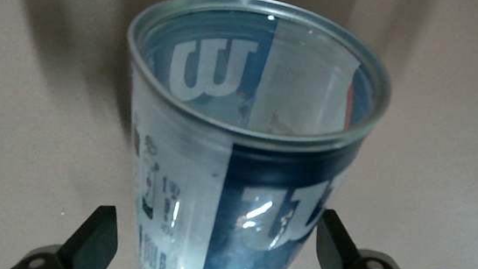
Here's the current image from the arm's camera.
Estimate the camera's range to the can.
Answer: about 14.4 cm
By how much, and which way, is the can off to the side of the gripper?
Answer: right by 1.9 cm
